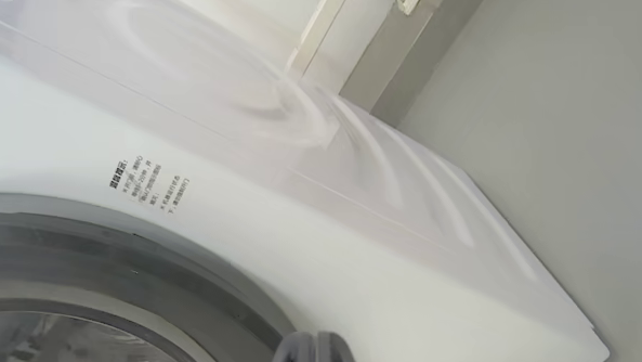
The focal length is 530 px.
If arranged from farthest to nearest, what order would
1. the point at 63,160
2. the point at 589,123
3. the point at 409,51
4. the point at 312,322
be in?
the point at 409,51 → the point at 589,123 → the point at 312,322 → the point at 63,160

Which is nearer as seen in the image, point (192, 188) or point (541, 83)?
point (192, 188)

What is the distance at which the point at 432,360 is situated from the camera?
46.6cm

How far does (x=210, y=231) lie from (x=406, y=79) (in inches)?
34.78

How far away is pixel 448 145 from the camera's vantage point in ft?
3.312

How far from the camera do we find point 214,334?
0.379m

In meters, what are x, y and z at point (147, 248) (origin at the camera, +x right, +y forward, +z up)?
(-0.117, 0.350, -0.044)

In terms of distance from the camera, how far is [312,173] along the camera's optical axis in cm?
45.7

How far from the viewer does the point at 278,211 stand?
38.2cm

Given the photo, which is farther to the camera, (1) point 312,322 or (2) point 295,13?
(2) point 295,13

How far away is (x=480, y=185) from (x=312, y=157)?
459 millimetres

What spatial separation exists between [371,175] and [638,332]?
1.019 ft

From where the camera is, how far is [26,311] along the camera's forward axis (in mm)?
370

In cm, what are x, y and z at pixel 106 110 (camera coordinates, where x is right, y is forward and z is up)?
(-13.4, 34.0, 4.3)

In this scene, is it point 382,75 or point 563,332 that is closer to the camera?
point 563,332

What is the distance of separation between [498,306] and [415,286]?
0.089 metres

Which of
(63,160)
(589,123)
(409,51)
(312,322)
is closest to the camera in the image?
(63,160)

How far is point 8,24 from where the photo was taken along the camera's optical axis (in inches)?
14.12

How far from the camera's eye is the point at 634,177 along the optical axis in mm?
629

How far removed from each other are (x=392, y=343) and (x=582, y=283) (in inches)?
11.19

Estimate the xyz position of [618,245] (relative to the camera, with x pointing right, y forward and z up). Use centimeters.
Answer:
(32.9, 59.6, -7.1)

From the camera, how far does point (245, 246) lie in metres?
0.389

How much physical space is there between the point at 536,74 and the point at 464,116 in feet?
0.481
